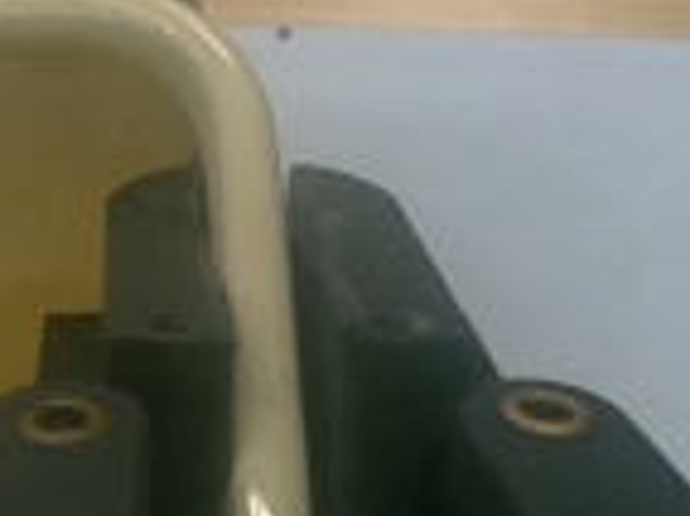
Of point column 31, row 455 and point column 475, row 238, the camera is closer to point column 31, row 455.
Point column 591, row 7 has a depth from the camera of three hundred millimetres.
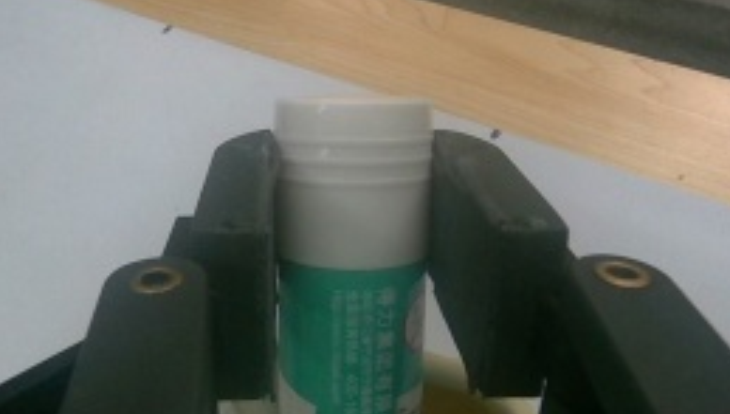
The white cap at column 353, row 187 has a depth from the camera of ninety-five millimetres.
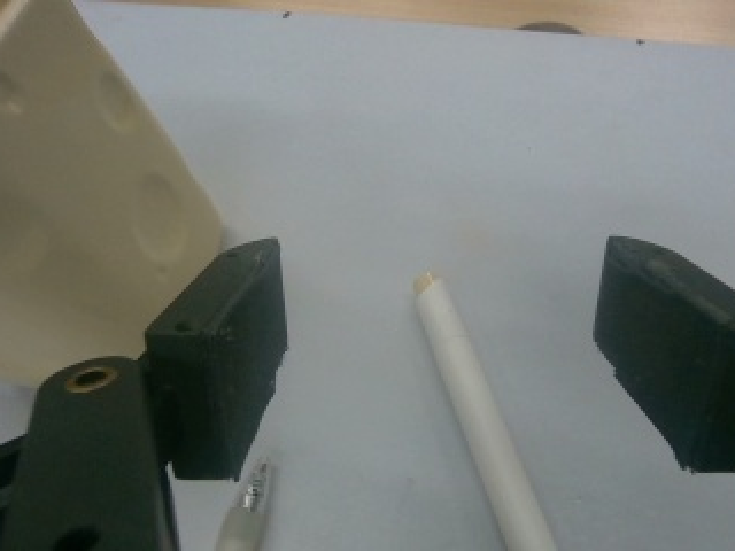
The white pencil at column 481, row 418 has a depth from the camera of one hundred fifty-five millimetres.
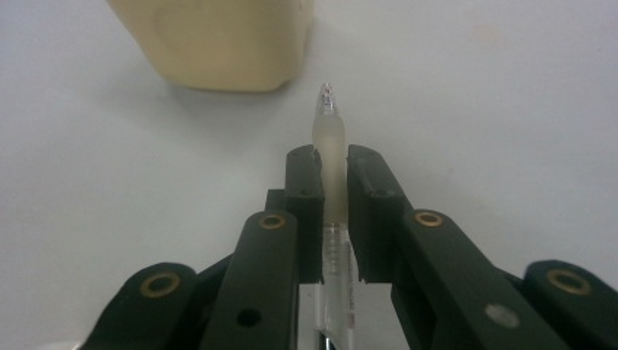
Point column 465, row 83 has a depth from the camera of one hundred sixty-seven millimetres.
